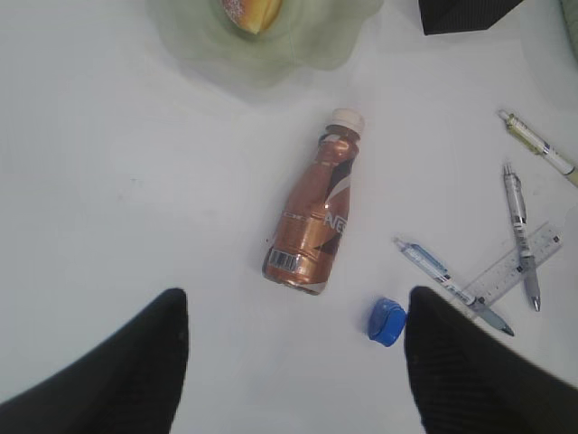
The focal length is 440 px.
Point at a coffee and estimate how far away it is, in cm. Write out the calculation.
Pixel: (312, 221)
Endpoints: (290, 286), (348, 111)
Span in pixels = √((348 − 290)² + (286 − 111)²) = 184 px
True span ≈ 16.0 cm
Depth = focal length × true span / span in pixels = 440 × 16.0 / 184 = 38.3 cm
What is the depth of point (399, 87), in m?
0.45
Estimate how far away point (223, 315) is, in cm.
40.4
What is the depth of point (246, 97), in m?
0.42
